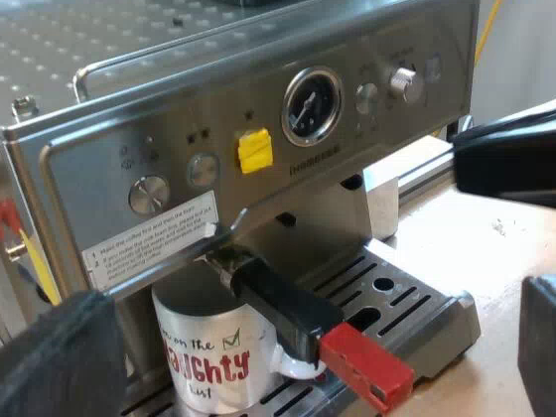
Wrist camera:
Looking at the red-ended handle at (369,369), how wide is it in centimetres? Leave out the unit.
2

Longest visible extent of the red-ended handle at (369,369) in centimetres? Leave out the unit.
5

Which is nearest the camera out of the mug at (223,351) and the espresso machine at (169,121)?
espresso machine

How far from the camera would you say the red-ended handle at (369,369) is in centimetres? Leave out the unit.
28

